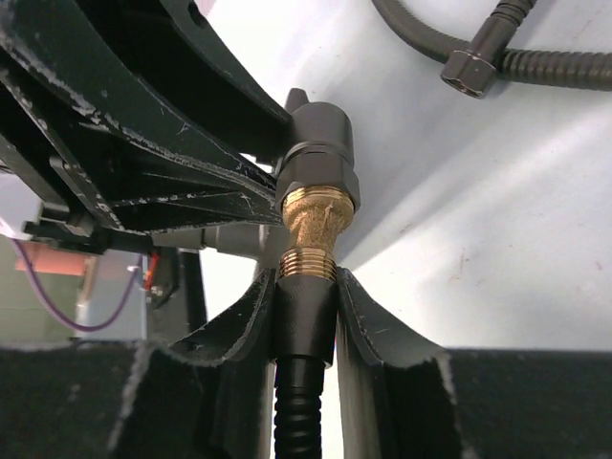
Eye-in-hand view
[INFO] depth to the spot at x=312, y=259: 5 inches
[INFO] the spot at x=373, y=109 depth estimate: 10 inches
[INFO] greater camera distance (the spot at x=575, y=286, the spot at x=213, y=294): the spot at x=213, y=294
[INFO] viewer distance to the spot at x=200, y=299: 16 inches
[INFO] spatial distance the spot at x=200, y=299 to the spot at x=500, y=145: 13 inches
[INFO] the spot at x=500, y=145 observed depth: 7 inches
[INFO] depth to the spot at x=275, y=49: 15 inches
